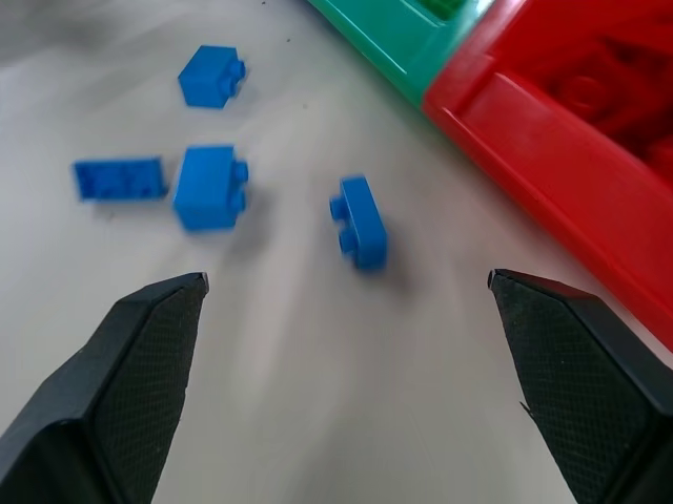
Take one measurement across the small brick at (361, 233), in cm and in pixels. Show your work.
Real size ≈ 3.6 cm
Edges: (347, 178), (372, 272)
Size in the image = √((372 − 347)² + (272 − 178)²) = 97 px
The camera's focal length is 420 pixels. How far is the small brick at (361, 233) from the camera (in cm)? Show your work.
Distance from the camera = focal length × real size ÷ size in the image = 420 × 3.6 ÷ 97 = 15.6 cm
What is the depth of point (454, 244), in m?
0.154
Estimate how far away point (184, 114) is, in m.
0.210
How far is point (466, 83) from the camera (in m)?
0.146
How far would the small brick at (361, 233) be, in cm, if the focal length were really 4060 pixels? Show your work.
Distance from the camera = focal length × real size ÷ size in the image = 4060 × 3.6 ÷ 97 = 150.7 cm
